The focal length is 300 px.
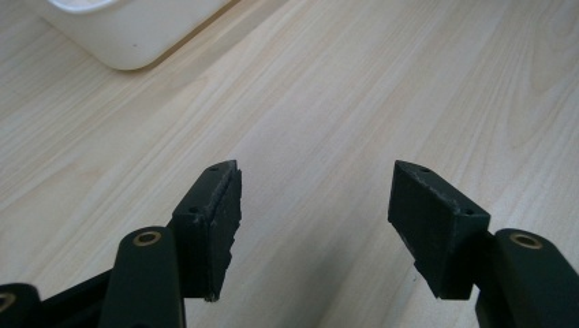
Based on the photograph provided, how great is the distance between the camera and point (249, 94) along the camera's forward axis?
177 mm

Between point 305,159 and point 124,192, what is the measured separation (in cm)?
9.6

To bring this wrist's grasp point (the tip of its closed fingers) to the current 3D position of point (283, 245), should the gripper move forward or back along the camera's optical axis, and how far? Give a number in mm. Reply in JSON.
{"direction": "forward", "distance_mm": 24}

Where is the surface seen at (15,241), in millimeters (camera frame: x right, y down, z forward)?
(-135, 38, 145)

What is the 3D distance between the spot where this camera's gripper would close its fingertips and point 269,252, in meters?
0.04

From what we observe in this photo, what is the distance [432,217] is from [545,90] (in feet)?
0.48

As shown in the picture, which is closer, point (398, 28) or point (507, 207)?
point (507, 207)

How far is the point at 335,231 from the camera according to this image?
0.14 m

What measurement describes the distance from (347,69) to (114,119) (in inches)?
5.68

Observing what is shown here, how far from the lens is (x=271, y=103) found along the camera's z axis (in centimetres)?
17.3

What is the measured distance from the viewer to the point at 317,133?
162 mm

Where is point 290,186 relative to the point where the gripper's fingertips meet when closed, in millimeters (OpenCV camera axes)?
(-10, 5, 36)

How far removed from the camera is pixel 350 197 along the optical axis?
14.4 cm

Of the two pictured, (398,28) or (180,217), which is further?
(398,28)

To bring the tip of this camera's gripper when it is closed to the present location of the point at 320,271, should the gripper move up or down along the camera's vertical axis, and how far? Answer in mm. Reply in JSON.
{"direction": "down", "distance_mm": 41}

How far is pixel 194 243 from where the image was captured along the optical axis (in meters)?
0.07

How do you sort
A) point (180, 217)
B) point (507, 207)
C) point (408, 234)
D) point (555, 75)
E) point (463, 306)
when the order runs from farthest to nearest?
point (555, 75), point (507, 207), point (463, 306), point (408, 234), point (180, 217)

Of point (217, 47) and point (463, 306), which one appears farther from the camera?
point (217, 47)

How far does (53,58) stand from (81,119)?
0.214ft

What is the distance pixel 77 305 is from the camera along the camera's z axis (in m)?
0.06

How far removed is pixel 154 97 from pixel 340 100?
4.45 inches

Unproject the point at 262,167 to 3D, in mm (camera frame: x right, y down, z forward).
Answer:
(-13, 2, 155)

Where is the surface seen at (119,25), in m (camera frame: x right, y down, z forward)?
(-0.090, -0.074, 0.156)

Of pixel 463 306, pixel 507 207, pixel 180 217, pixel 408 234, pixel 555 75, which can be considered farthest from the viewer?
pixel 555 75

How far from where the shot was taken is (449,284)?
0.07 metres

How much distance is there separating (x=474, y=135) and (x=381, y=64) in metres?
0.07

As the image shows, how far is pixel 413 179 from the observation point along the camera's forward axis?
0.290 ft
